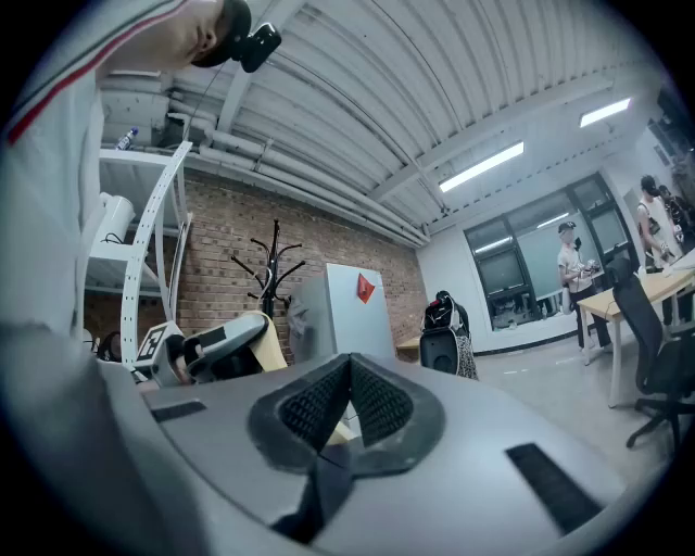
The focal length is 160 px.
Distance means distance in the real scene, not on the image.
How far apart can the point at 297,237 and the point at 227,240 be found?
2.131ft

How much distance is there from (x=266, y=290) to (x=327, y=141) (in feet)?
5.30

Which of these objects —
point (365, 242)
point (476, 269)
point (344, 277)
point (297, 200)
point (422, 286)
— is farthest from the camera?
point (422, 286)

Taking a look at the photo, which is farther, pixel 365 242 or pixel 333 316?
pixel 365 242

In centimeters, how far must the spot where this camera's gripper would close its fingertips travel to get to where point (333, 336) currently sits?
75.4

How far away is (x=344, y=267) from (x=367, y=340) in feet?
1.50

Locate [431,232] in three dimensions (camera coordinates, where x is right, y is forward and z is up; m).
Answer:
(1.814, 3.281, 0.888)

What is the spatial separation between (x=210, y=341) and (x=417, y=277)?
3.53 metres

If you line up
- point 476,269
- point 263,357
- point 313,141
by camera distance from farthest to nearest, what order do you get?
point 476,269 → point 313,141 → point 263,357

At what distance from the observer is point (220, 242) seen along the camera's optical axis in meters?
1.07

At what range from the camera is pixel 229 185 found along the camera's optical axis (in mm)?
1217

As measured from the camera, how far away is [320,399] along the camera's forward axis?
0.07m

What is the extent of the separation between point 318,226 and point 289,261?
0.60 m

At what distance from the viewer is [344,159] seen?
1669mm

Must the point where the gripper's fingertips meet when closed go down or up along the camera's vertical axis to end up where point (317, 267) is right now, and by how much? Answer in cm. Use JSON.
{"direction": "up", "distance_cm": 11.6}

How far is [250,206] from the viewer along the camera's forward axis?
4.317 feet

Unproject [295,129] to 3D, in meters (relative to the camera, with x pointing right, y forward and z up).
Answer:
(-0.500, 1.241, 1.388)

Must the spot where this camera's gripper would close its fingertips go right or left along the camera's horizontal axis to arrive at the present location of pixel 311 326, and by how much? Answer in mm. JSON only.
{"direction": "left", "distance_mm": 223}

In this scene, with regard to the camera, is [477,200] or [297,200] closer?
[297,200]

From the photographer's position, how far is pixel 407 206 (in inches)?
105.28

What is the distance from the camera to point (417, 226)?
3236 mm

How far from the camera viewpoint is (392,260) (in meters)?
2.75

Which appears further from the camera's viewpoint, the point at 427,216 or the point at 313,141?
the point at 427,216

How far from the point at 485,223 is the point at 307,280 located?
3627 millimetres

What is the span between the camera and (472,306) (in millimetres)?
2754

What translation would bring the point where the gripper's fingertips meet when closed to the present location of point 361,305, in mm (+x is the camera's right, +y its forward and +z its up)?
(87, 878, -141)

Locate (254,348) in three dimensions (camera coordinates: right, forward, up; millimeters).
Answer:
(-116, 178, -92)
